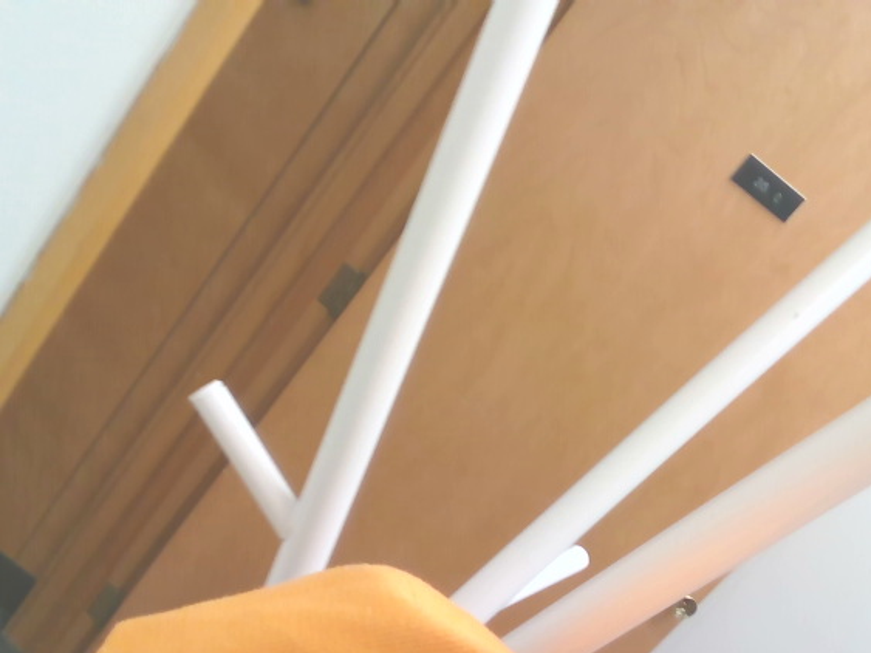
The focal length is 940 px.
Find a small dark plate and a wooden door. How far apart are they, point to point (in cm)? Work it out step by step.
Small dark plate: at (769, 186), depth ≈ 151.0 cm
Wooden door: at (666, 232), depth ≈ 152.0 cm
Gap across the image ≈ 17.8 cm
Depth gap = 152.0 - 151.0 = 1.0 cm
Straight-line distance = √(gap across the image² + depth gap²) = √(17.8² + 1.0²) = 17.8 cm
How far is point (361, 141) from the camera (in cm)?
150.3
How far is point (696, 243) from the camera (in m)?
1.53
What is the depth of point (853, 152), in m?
1.49
